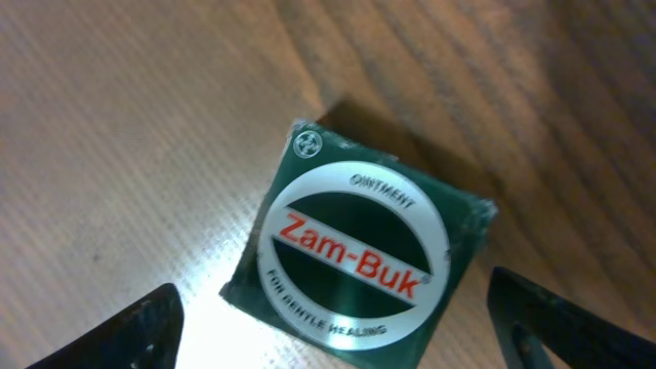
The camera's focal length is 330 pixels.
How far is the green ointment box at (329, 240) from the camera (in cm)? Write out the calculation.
Physical size ~ 6.1 cm
Edge pixels: (260, 209), (450, 295)
Size in pixels = sqrt((450 - 260)**2 + (295 - 209)**2) = 209 px
Depth = focal length * physical size / size in pixels = 330 * 6.1 / 209 = 9.6 cm
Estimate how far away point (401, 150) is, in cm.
11.8
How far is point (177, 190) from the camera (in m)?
0.13
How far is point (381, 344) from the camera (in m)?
0.10
